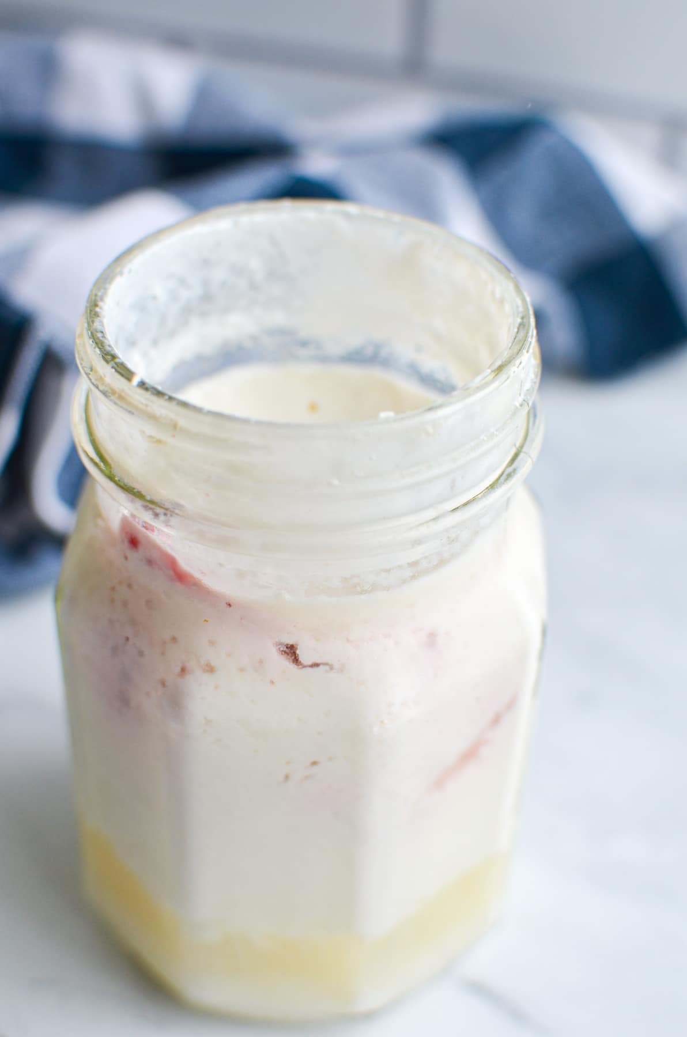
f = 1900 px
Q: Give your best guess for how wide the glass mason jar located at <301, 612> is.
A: 7.7 cm
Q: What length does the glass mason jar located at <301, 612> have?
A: 13.0 cm
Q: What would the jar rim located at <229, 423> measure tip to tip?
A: 6.9 cm
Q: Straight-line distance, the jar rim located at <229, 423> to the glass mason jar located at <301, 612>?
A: 3.4 cm
